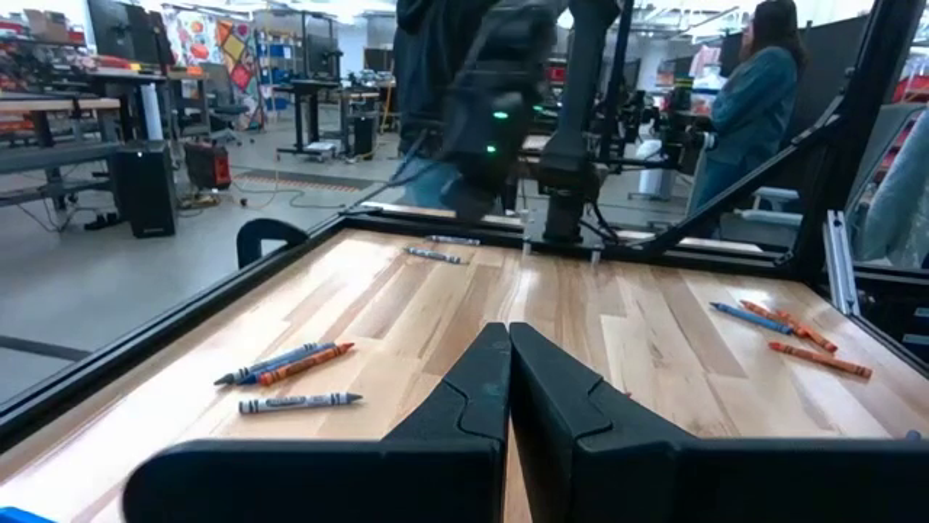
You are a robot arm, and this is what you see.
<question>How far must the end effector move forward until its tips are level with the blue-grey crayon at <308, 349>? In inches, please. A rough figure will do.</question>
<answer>11 in.</answer>
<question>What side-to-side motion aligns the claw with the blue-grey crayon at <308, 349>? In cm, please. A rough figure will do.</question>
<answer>Left: 16 cm.</answer>
